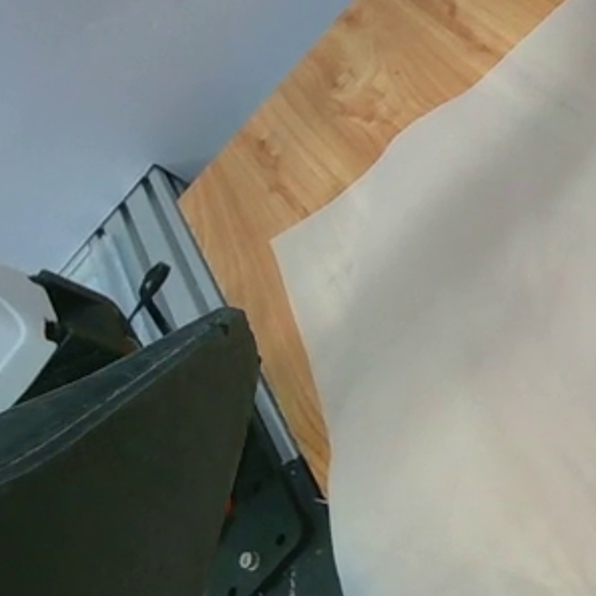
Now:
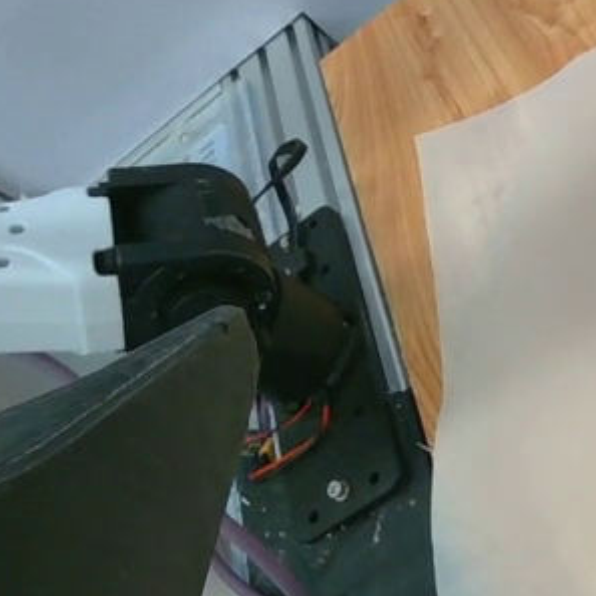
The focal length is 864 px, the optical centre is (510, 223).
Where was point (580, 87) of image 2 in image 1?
[401, 163]
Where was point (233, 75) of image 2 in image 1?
[99, 233]
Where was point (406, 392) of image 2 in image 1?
[298, 459]
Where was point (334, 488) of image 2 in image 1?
[245, 560]
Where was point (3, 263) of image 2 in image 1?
moved
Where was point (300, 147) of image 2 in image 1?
[164, 268]
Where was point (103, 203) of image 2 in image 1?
moved
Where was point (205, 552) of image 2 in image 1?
on the gripper
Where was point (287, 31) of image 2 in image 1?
[144, 182]
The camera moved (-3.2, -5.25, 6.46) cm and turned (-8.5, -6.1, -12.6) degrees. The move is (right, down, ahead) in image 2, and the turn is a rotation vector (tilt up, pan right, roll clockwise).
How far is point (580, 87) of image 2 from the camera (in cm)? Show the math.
In image 1: (401, 163)
Lens distortion: small
Without the rotation = (401, 163) rotated by (8.5, 6.1, 12.6) degrees = (522, 21)
Shift in y = 21 - 87 = -66 px
Pixels from centre = 21 - 223 = -202 px
Depth = (focal length * move down - pixels from centre * move ahead) / shift = (864 * (-5.25) - (-202) * 6.46) / (-66) = (-4536 - (-1304.92)) / (-66) = -3231.08 / (-66) = 49.0 cm
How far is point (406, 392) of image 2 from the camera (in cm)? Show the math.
In image 1: (298, 459)
Lens distortion: small
Without the rotation = (298, 459) rotated by (8.5, 6.1, 12.6) degrees = (367, 284)
Shift in y = 284 - 392 = -108 px
Pixels from centre = 284 - 223 = 61 px
Depth = (focal length * move down - pixels from centre * move ahead) / shift = (864 * (-5.25) - 61 * 6.46) / (-108) = (-4536 - 394.06) / (-108) = -4930.06 / (-108) = 45.6 cm
